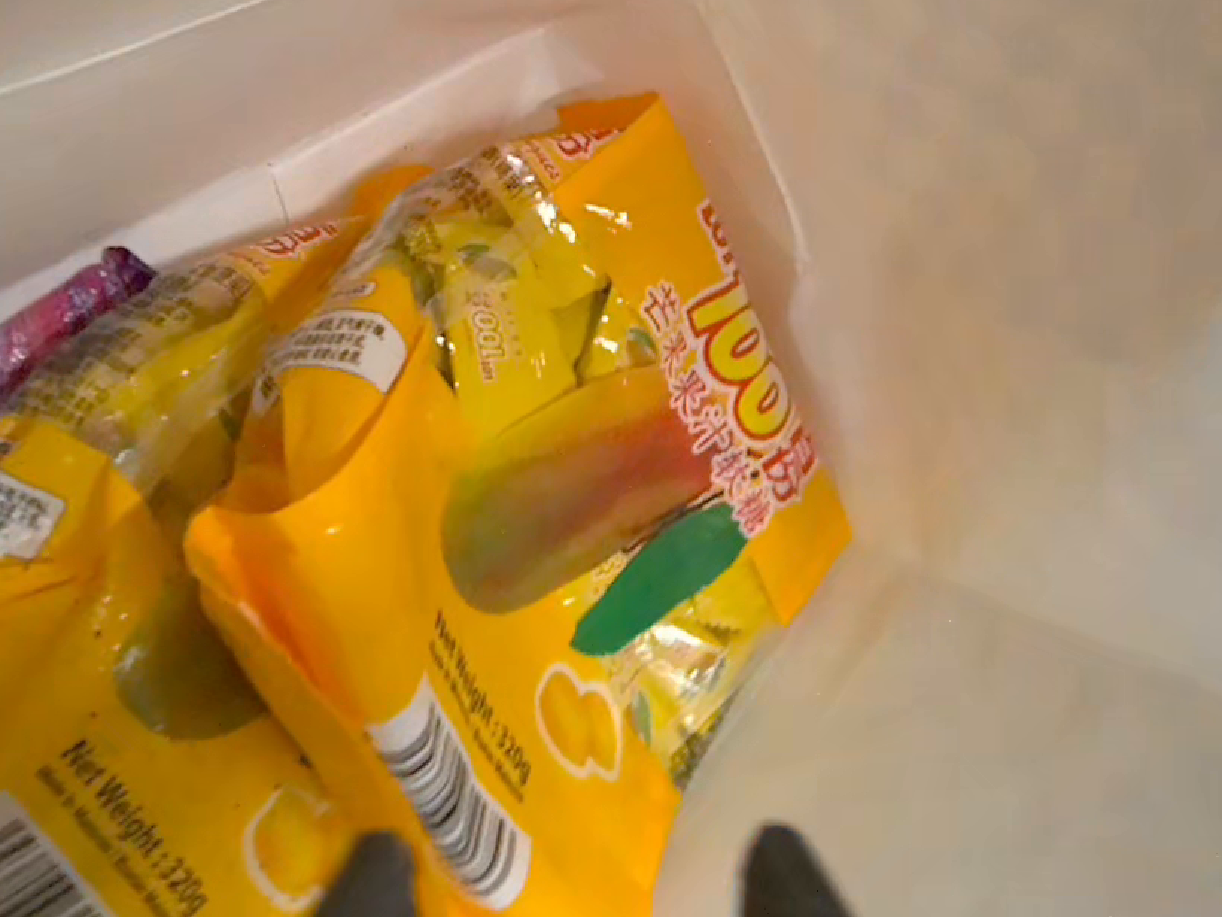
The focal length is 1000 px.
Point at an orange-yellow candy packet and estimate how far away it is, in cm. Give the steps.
Location: (525, 518)
Endpoints: (375, 230), (667, 834)
Size in the image = √((667 − 375)² + (834 − 230)²) = 671 px
Real size ≈ 14.1 cm
Distance = focal length × real size ÷ size in the image = 1000 × 14.1 ÷ 671 = 21.0 cm
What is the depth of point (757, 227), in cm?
23.2
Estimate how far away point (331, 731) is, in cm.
16.6
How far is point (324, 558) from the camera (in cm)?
15.9
